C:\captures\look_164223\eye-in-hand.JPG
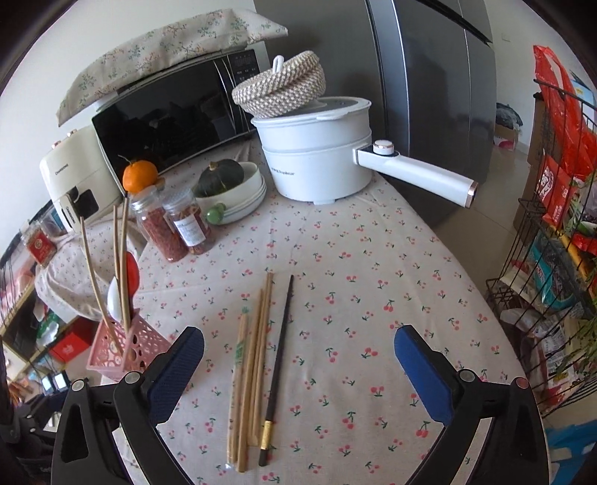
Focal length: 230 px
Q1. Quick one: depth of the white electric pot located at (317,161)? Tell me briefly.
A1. Depth: 36.1 cm.

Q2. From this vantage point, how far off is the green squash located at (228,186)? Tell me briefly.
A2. Around 41.4 cm.

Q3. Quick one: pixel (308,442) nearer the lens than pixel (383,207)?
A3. Yes.

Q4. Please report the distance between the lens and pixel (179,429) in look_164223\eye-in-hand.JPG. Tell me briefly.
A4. Looks like 18.9 cm.

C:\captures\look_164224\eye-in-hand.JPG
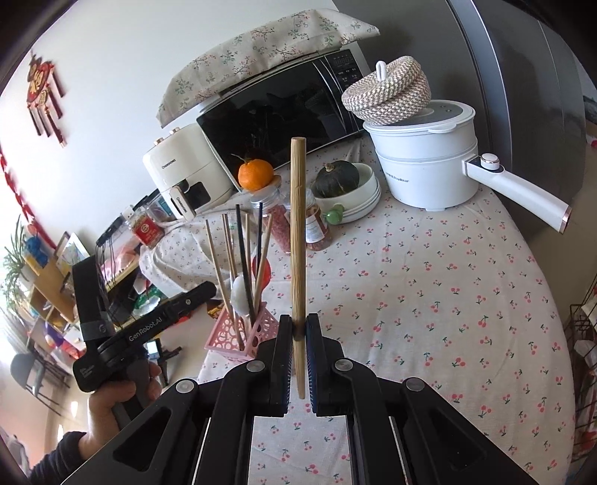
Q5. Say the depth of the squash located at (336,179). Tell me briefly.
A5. Depth: 44.5 cm.

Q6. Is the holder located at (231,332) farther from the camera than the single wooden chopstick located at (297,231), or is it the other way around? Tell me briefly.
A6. The holder.

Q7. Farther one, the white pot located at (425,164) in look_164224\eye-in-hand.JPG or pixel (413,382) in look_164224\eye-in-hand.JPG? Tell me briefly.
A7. I think the white pot located at (425,164) in look_164224\eye-in-hand.JPG.

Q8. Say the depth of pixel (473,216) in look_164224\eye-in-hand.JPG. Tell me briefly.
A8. About 33.6 cm.

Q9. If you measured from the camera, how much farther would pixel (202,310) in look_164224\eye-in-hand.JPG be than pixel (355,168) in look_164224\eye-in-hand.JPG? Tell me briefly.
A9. by 57.3 cm

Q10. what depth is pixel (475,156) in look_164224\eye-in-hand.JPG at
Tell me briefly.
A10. Its depth is about 28.3 cm.

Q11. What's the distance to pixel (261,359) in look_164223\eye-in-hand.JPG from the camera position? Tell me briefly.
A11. 24.3 cm, roughly.

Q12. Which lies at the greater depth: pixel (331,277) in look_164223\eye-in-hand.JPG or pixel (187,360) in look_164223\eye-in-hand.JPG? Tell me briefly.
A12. Pixel (331,277) in look_164223\eye-in-hand.JPG is more distant.

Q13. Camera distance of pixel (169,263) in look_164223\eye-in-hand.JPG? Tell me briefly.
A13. Pixel (169,263) in look_164223\eye-in-hand.JPG sits about 40.3 cm away.

